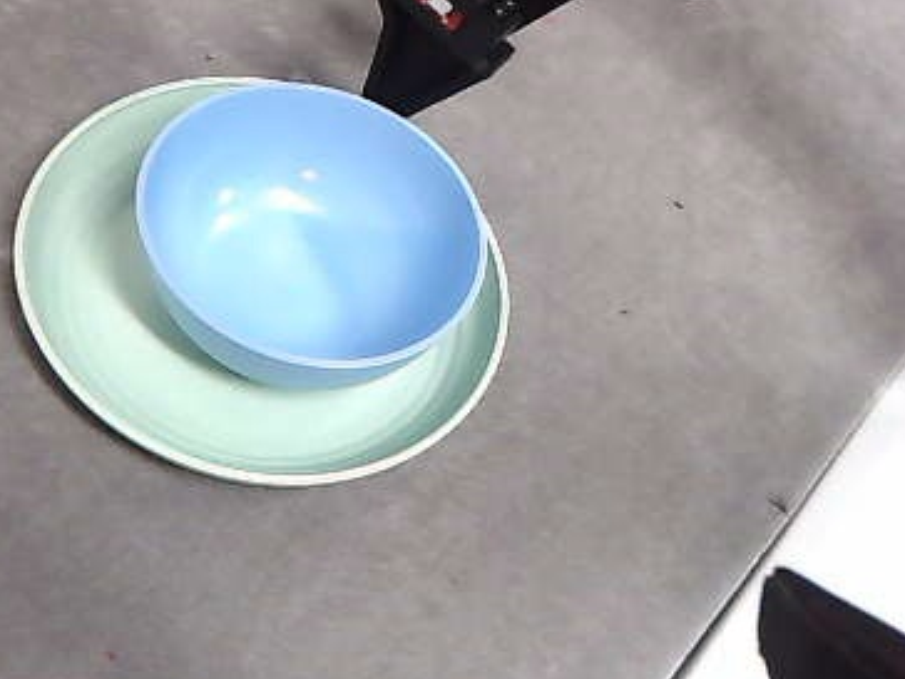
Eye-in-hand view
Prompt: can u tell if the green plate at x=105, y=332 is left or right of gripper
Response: left

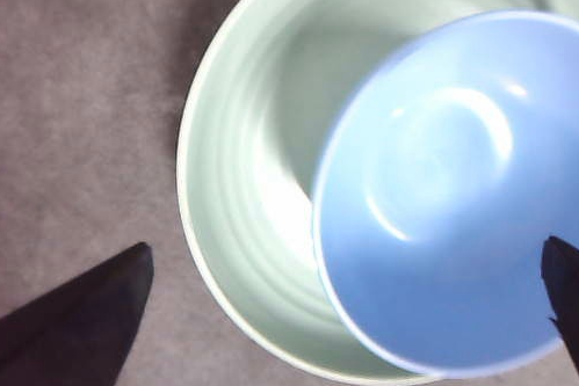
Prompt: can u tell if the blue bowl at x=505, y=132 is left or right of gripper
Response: right

